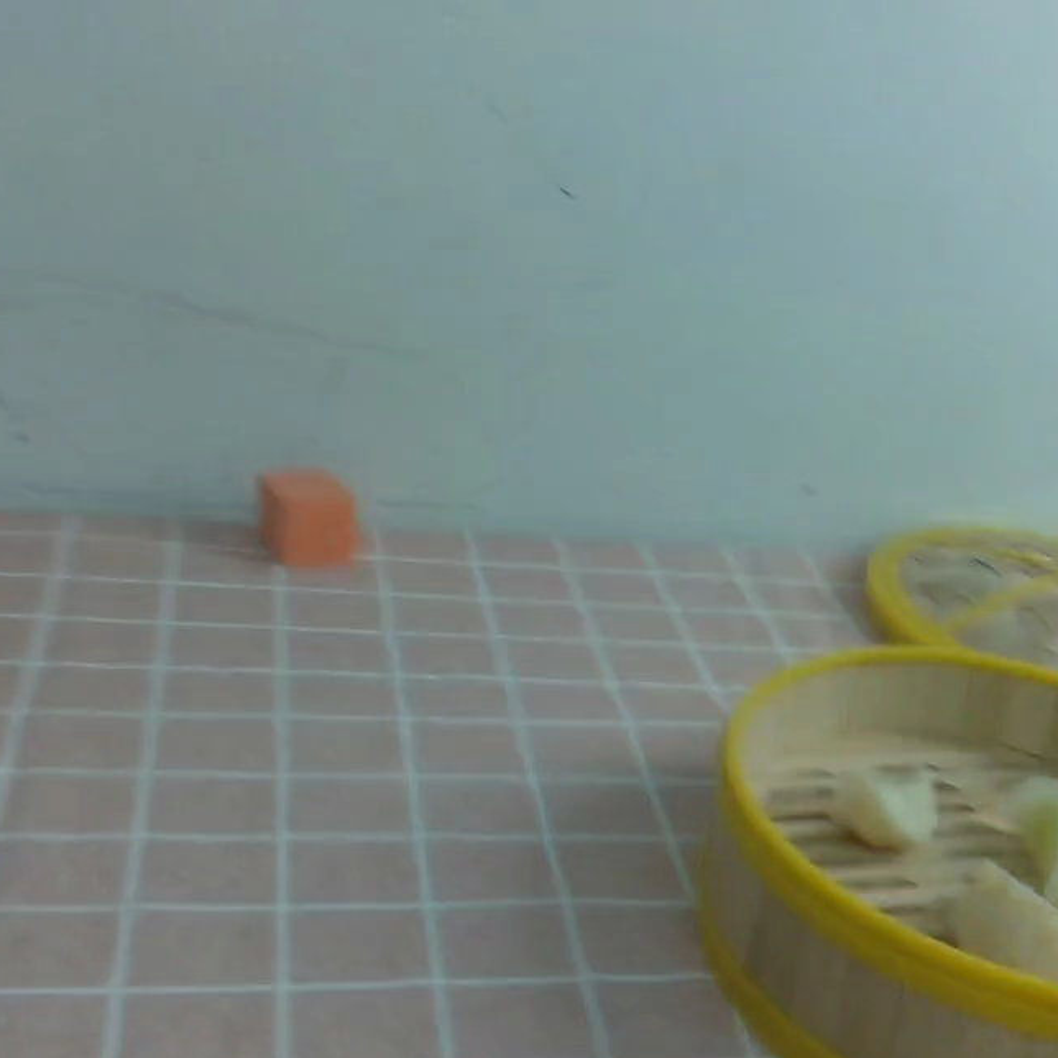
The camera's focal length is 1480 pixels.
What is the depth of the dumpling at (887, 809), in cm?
56.4
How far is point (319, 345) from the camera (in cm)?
73.7
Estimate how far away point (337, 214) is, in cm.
71.0
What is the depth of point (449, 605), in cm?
72.2
